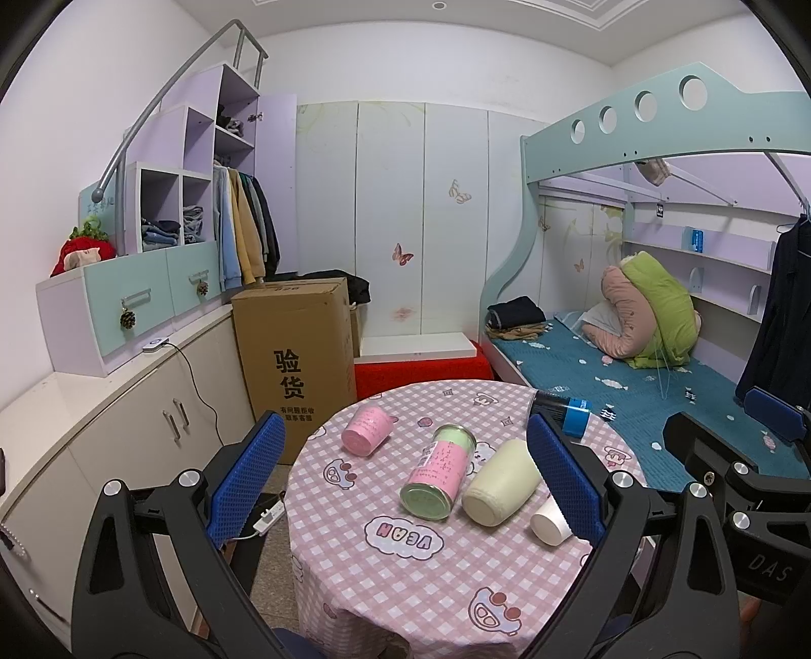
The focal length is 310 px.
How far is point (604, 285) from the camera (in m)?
1.588
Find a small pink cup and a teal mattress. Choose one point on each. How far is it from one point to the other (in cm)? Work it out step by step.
Small pink cup: at (370, 426), depth ≈ 46.9 cm
Teal mattress: at (564, 364), depth ≈ 138.8 cm
Difference across the image ≈ 83.5 cm
Depth difference = 138.8 − 46.9 = 91.9 cm
Straight-line distance = √(difference across the image² + depth difference²) = √(83.5² + 91.9²) = 124.2 cm
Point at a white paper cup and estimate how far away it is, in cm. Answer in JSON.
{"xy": [547, 522], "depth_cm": 27.4}
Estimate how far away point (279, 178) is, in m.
1.546
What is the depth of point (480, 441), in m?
0.500
